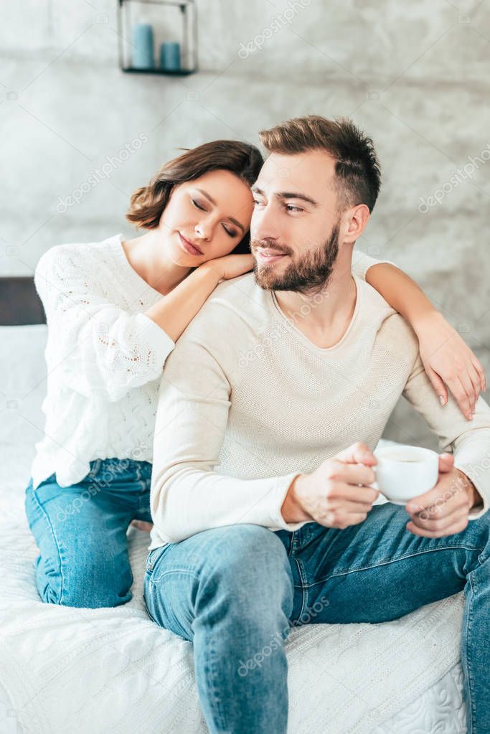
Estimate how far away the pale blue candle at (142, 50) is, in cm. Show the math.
Endpoints: (143, 23), (142, 70)
Physical size ~ 15.7 cm
Size in pixels = sqrt((143 - 142)**2 + (70 - 23)**2) = 47 px
Focal length ~ 720 px
Distance from the camera = focal length * physical size / size in pixels = 720 * 15.7 / 47 = 240.5 cm
